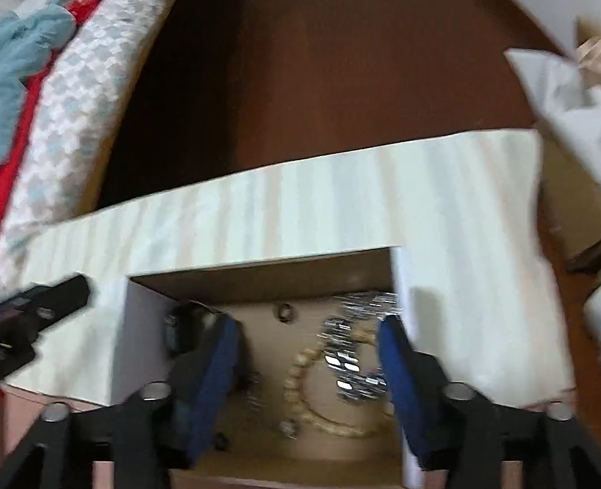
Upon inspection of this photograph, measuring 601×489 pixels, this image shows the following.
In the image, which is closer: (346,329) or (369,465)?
(369,465)

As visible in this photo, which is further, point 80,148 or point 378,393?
point 80,148

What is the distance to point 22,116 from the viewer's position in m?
0.485

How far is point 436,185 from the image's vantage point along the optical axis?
0.829 ft

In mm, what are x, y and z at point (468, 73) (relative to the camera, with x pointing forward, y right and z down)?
(834, 477, -483)

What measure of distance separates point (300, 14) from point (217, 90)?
1.584ft

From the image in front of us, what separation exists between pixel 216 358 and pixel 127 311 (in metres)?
0.146

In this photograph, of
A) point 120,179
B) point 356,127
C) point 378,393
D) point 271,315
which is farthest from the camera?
point 120,179

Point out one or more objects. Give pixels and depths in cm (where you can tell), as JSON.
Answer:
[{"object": "small ring", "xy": [285, 311]}, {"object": "silver chain", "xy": [353, 348]}, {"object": "wooden bead bracelet", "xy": [308, 393]}, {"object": "dark band", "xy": [179, 327]}, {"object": "open cardboard box", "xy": [402, 301], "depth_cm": 16.0}]

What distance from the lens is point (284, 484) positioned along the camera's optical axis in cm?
14.0

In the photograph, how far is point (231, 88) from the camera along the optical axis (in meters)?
1.090

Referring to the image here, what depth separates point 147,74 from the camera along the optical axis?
52.33 inches

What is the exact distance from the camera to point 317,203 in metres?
0.277

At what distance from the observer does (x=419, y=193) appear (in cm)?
25.5

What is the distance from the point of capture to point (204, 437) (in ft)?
0.261

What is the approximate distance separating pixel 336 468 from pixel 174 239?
9.13 inches

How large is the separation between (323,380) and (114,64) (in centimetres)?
68.5

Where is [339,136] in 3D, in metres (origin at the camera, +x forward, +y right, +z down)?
(0.870, 0.100, -0.275)
